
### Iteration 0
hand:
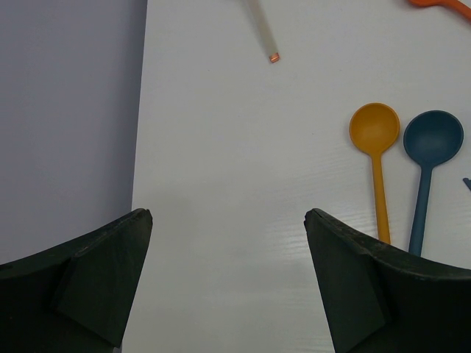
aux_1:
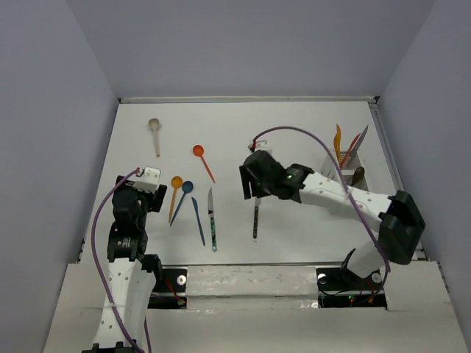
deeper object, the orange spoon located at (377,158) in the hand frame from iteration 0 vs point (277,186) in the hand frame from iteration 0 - Point (277,186) in the hand frame from iteration 0.
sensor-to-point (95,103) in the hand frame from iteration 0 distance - 38.4cm.

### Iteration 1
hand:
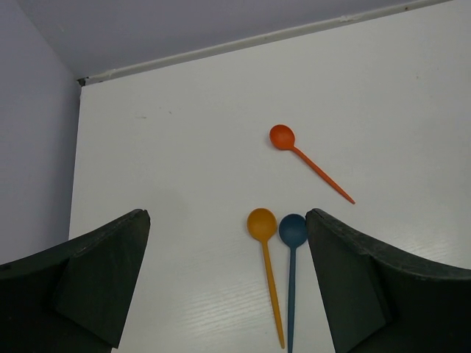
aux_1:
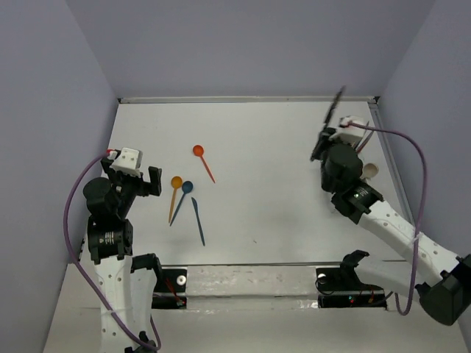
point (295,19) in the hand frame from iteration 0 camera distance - 34.0cm.
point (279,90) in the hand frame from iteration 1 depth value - 54.2cm.
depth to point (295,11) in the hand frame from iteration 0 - 34.4cm.
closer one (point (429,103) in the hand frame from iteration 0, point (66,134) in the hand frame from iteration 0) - Point (429,103) in the hand frame from iteration 0.
